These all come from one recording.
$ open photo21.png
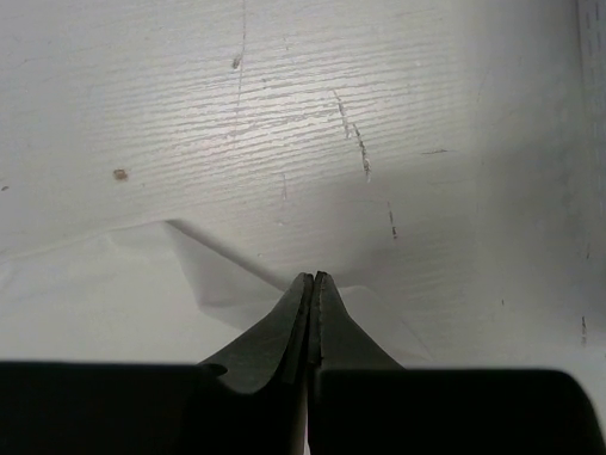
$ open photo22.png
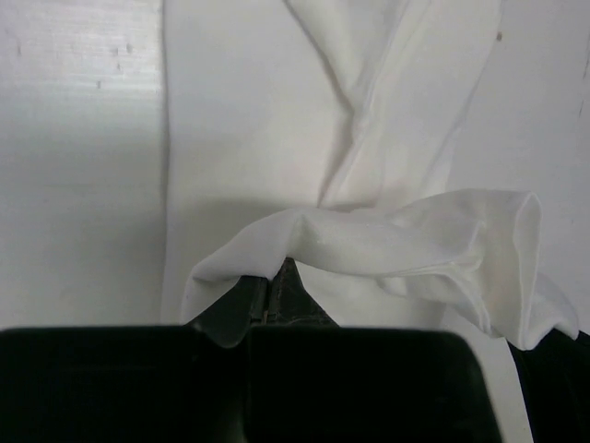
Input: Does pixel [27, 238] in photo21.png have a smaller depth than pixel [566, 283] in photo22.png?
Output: Yes
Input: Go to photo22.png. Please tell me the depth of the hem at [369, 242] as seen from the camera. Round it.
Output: 14 centimetres
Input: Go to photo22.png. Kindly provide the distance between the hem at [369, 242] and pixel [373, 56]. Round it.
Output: 15 centimetres
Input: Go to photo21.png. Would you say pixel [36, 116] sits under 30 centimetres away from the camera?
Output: Yes
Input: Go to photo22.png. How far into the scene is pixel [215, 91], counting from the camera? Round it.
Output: 21 centimetres
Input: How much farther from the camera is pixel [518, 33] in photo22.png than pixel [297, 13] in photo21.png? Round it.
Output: 8 centimetres
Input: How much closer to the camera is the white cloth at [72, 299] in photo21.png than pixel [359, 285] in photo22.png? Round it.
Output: 5 centimetres
